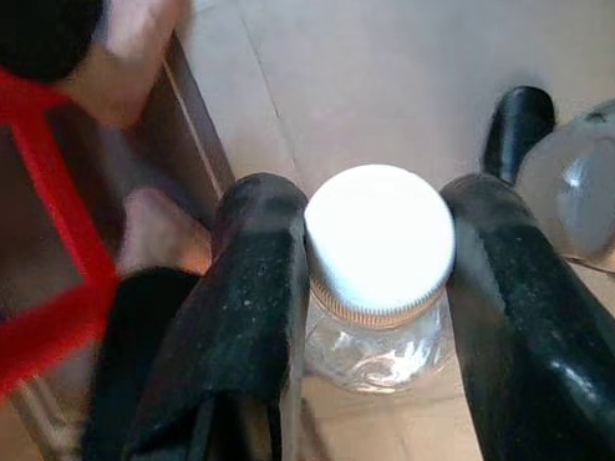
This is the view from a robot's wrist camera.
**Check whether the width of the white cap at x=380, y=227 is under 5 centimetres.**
yes

